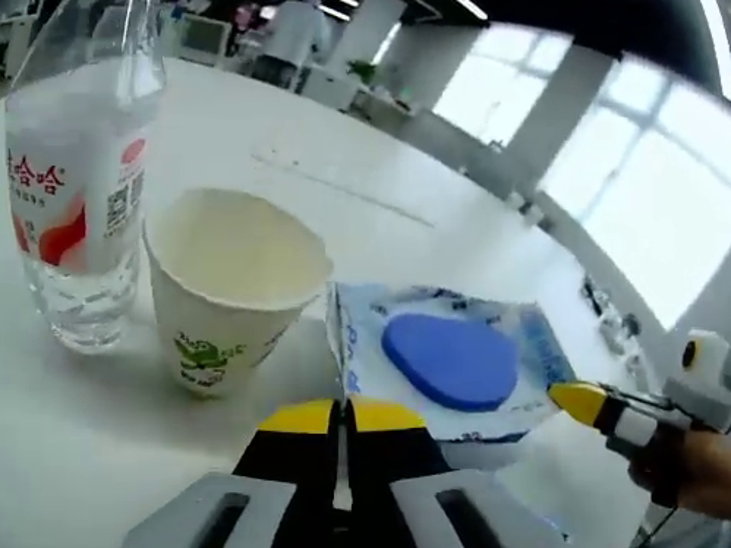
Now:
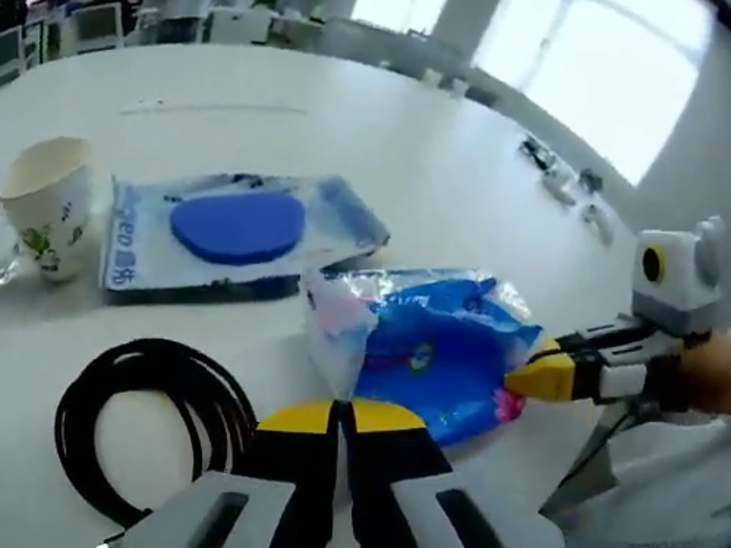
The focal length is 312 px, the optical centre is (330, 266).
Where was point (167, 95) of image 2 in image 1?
[302, 157]
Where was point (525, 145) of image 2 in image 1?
[585, 287]
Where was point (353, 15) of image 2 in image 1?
[435, 109]
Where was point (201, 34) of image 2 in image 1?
[295, 84]
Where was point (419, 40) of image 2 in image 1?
[496, 151]
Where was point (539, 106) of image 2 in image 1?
[594, 240]
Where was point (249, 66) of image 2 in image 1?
[369, 149]
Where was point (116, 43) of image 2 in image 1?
[216, 62]
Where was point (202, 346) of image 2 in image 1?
hidden
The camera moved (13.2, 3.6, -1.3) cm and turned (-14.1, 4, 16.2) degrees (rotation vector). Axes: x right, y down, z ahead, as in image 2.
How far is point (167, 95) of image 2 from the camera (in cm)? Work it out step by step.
In image 1: (302, 157)
Lens distortion: too large to triangulate
Depth by eye ≈ 38.7 cm
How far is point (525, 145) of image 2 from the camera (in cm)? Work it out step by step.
In image 1: (585, 287)
Lens distortion: too large to triangulate
Depth by eye ≈ 87.9 cm
